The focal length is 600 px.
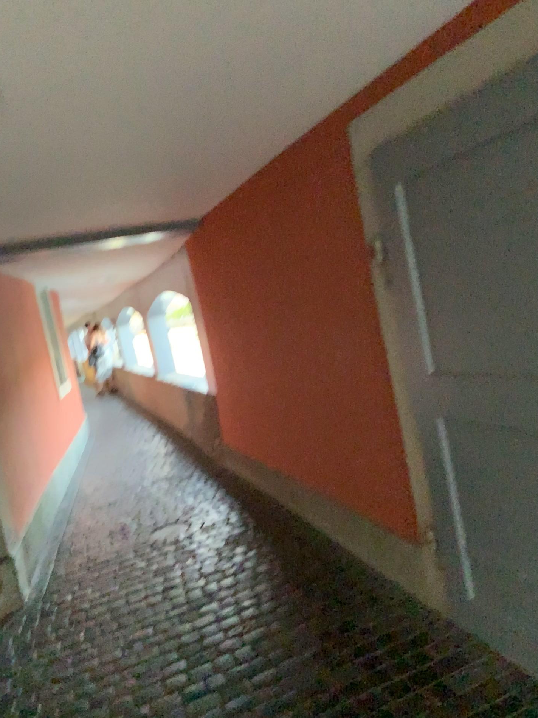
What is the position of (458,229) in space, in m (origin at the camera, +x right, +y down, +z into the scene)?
(0.60, -0.41, 1.89)

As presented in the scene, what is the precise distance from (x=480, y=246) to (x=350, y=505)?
171 cm

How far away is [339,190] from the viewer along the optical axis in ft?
8.36

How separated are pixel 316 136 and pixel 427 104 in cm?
78

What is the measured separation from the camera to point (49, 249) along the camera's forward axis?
413 centimetres

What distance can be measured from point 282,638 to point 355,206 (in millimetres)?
1813

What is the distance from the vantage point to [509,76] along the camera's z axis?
1.57 m

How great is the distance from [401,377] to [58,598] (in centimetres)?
228

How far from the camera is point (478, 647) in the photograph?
2.23 meters

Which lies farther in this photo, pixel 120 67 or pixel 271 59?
pixel 271 59

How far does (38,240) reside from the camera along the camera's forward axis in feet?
12.6

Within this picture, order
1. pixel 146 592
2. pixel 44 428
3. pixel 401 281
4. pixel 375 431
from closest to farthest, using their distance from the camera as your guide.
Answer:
pixel 401 281, pixel 375 431, pixel 146 592, pixel 44 428

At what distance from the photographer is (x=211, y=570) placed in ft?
10.8

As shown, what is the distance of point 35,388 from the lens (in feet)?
16.0

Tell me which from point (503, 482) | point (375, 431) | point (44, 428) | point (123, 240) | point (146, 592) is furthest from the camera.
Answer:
point (44, 428)

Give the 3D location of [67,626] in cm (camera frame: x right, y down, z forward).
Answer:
(-100, 132, 298)

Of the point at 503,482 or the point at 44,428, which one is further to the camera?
the point at 44,428

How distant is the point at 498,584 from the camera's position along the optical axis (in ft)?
6.84

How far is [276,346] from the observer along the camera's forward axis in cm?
355

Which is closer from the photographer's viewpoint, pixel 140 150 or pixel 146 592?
pixel 140 150

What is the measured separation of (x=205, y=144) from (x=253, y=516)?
2417 millimetres

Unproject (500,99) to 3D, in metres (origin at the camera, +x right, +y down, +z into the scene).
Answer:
(0.62, -0.70, 1.61)

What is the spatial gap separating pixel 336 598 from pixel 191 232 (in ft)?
9.66
